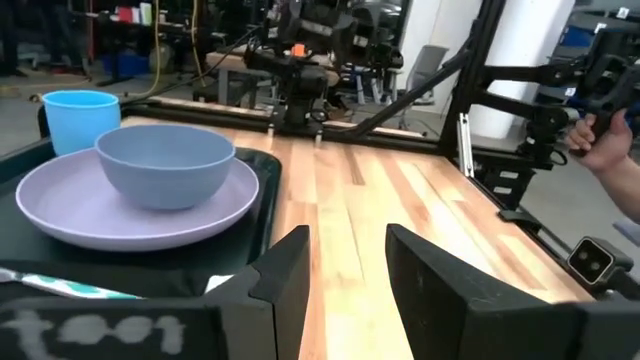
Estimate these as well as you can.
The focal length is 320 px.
distance from camera to point 357,181?

0.589 metres

Range to the white marking at 95,330?

0.035 metres

How far does the camera sit from point 560,252?

0.459 metres

What is the depth value of point 225,255?

0.341 metres

